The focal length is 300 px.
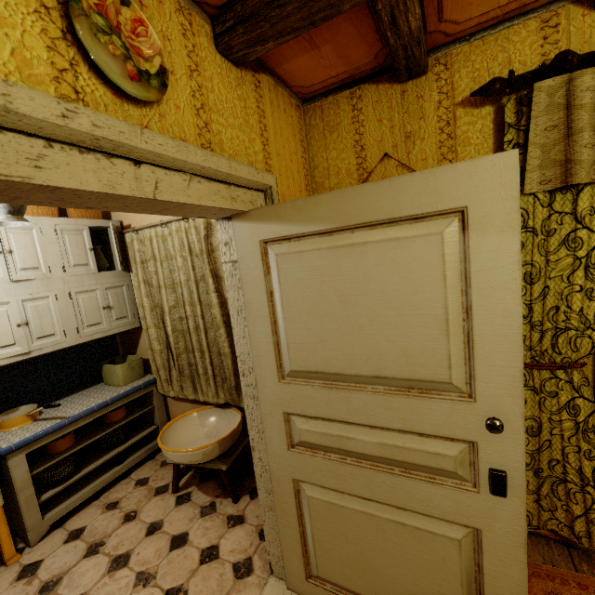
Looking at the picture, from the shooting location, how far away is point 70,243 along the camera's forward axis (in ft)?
8.68

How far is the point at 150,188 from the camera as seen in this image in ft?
3.05

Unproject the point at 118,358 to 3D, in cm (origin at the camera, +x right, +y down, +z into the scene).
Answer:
(-199, 68, 331)

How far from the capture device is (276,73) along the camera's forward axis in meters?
1.70

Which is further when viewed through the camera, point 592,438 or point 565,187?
point 592,438

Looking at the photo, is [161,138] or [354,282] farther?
[354,282]

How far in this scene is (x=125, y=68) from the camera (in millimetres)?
902

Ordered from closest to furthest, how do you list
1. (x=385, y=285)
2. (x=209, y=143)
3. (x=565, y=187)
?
1. (x=385, y=285)
2. (x=209, y=143)
3. (x=565, y=187)

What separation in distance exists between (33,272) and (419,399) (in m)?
2.95

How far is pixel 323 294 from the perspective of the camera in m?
1.27

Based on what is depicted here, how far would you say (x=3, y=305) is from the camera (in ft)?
7.32

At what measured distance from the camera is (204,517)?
7.51 feet

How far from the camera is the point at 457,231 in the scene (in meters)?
1.02

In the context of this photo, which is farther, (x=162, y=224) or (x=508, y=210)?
(x=162, y=224)

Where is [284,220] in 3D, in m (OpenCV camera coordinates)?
(-0.05, -0.33, 1.29)

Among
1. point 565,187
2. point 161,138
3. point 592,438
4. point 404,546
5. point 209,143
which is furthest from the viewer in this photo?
point 592,438

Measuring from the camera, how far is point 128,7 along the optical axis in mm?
898

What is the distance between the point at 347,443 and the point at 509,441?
0.62 meters

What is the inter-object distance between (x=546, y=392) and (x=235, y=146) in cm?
205

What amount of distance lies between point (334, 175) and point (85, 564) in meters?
3.15

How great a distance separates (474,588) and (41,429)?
2.93 meters

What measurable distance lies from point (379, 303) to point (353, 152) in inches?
48.6

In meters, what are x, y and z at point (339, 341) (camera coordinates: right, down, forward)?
(0.18, 0.19, 1.27)
